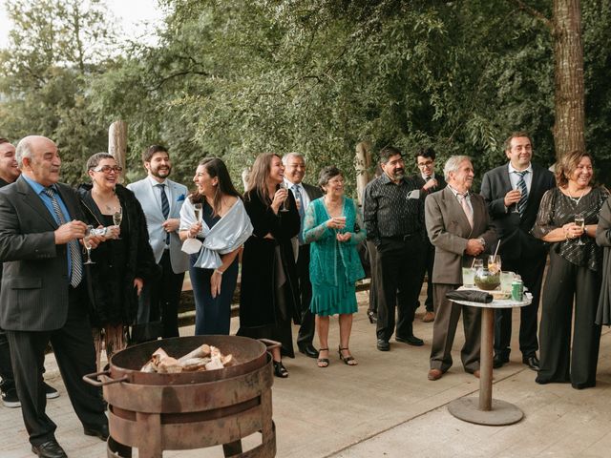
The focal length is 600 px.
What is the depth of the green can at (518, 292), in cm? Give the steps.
Endpoints: (518, 279), (518, 301)
Real size ≈ 15.2 cm
Apparent size = 301 - 279 = 22 px
Depth = focal length * real size / apparent size = 600 * 15.2 / 22 = 414.5 cm
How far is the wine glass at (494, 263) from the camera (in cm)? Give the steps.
Endpoints: (494, 255), (494, 274)
Real size ≈ 13.2 cm
Apparent size = 274 - 255 = 19 px
Depth = focal length * real size / apparent size = 600 * 13.2 / 19 = 416.8 cm
